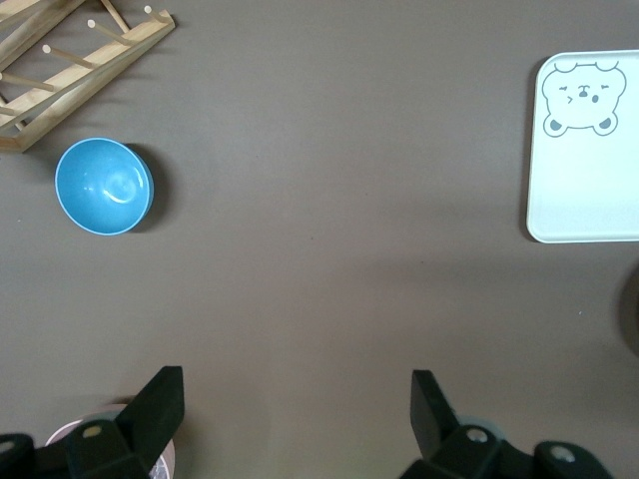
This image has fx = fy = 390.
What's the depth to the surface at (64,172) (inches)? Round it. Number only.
21
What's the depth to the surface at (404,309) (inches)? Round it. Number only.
24
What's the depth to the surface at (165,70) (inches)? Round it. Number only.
22
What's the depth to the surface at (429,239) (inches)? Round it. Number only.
23
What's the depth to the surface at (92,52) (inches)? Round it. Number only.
22
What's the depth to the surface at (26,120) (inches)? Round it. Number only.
22
